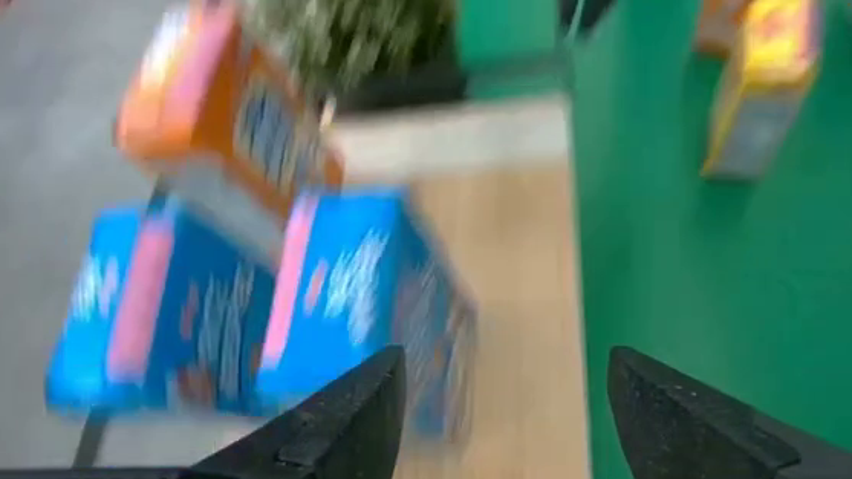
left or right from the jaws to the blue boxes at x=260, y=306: left
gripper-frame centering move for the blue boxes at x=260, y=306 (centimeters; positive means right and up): (-10.1, -3.1)
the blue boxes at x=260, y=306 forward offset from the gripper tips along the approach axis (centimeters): 10.6
